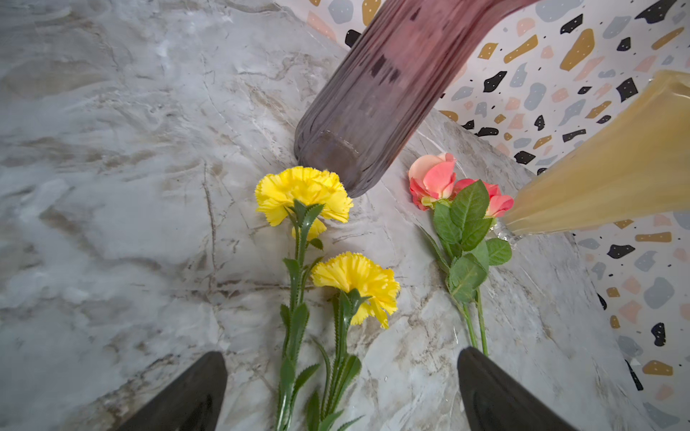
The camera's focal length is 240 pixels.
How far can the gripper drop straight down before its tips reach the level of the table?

10.5 cm

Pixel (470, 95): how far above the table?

3.5 cm

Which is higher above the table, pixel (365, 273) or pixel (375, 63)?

pixel (375, 63)

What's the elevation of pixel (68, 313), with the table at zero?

0.0 cm

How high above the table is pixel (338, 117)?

7.3 cm

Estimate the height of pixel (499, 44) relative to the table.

11.7 cm

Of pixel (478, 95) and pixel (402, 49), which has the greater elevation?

pixel (402, 49)

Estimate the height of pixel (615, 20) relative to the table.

22.4 cm

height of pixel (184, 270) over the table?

0.0 cm

